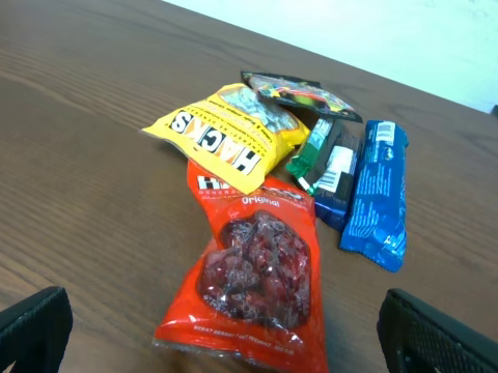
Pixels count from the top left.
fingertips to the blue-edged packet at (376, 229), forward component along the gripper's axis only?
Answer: 6.3 inches
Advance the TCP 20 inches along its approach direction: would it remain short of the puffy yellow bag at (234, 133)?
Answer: no
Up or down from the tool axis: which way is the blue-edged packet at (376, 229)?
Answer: down
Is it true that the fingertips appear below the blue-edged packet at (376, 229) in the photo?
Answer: yes
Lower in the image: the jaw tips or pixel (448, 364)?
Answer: pixel (448, 364)
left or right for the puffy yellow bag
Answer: right
